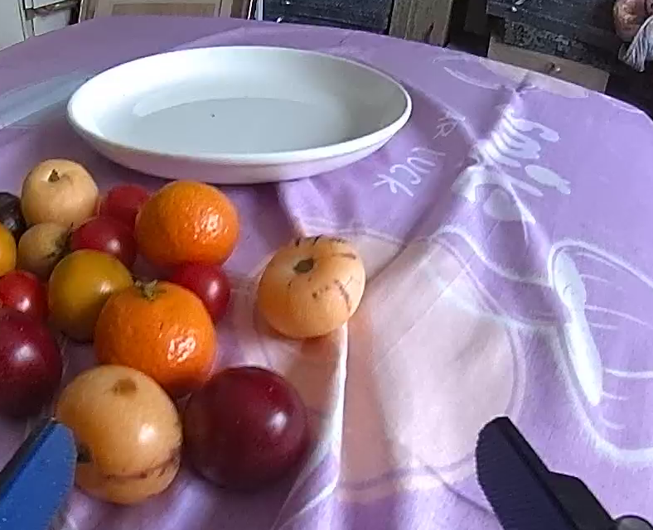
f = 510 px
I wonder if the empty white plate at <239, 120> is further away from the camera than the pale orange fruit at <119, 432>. yes
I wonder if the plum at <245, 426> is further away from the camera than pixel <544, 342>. no
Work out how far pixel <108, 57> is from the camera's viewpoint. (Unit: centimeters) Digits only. 55.8
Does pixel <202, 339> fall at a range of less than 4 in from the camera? no
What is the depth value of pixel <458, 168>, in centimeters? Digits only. 35.5
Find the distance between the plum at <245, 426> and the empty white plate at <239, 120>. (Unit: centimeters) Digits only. 28.8
